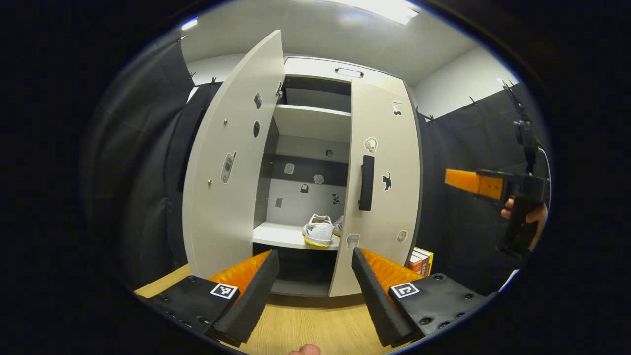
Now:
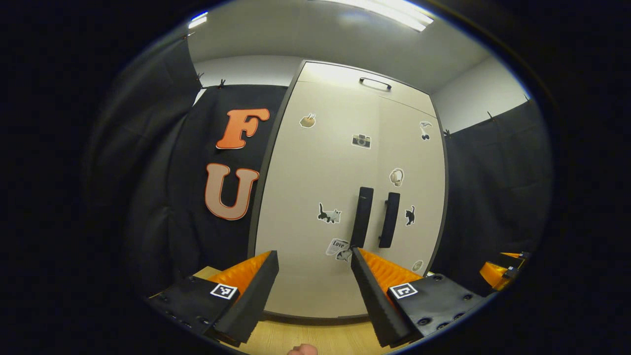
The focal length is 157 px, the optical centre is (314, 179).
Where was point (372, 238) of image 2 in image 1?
[352, 202]
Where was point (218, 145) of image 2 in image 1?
hidden
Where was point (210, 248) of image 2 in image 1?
hidden
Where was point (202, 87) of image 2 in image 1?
[194, 85]
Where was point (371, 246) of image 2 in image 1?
[352, 210]
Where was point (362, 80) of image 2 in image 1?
[337, 69]
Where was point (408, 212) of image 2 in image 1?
[384, 177]
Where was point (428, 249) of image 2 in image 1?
[411, 219]
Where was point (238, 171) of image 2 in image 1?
hidden
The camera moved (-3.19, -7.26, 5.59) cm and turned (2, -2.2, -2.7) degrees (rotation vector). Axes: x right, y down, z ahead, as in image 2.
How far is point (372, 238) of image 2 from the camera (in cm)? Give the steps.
In image 1: (352, 202)
Lens distortion: too large to triangulate
Estimated depth ≈ 33.3 cm
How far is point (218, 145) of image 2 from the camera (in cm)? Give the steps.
In image 1: hidden, so can't triangulate
Estimated depth ≈ 79.4 cm
